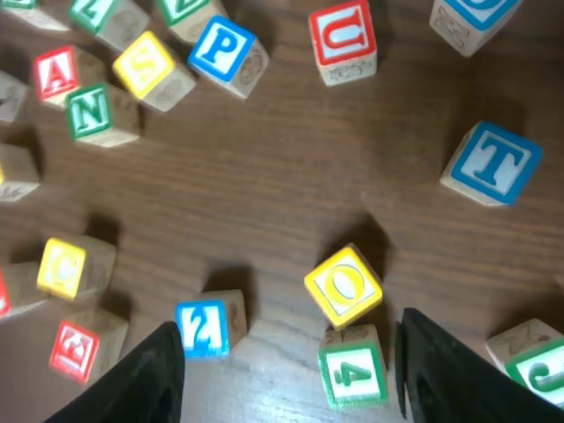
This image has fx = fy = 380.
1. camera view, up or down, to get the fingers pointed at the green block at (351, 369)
down
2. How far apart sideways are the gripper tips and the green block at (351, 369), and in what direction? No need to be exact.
right 35 millimetres
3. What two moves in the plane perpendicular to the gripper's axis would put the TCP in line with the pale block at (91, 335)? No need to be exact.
left 113 millimetres and down 91 millimetres
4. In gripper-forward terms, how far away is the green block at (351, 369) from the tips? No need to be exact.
approximately 67 millimetres
